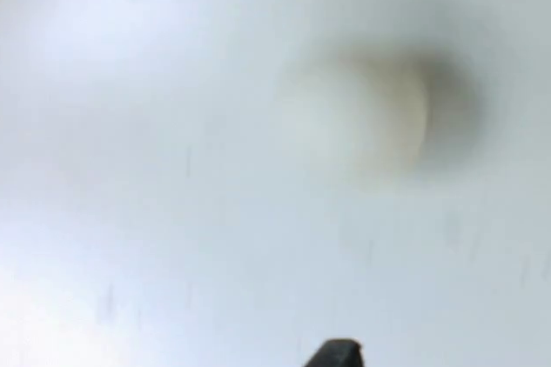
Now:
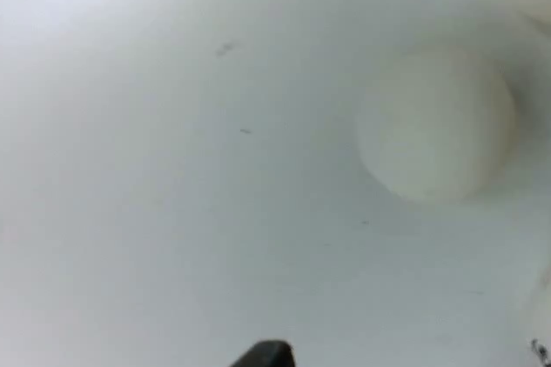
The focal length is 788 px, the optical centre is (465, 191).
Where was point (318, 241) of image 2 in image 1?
out of view
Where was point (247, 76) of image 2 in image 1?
out of view
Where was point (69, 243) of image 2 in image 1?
out of view
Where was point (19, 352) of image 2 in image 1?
out of view
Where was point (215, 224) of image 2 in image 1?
out of view
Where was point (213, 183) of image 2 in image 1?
out of view
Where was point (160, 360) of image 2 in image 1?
out of view
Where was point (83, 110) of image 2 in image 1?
out of view
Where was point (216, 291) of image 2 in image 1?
out of view
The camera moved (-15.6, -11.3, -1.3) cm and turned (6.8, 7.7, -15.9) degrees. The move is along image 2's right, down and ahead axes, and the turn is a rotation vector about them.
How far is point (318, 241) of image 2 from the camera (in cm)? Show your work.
Same point in image 1: out of view, so can't triangulate
Depth: about 24.1 cm
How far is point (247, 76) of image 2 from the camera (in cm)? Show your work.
Same point in image 1: out of view, so can't triangulate
Depth: about 24.2 cm
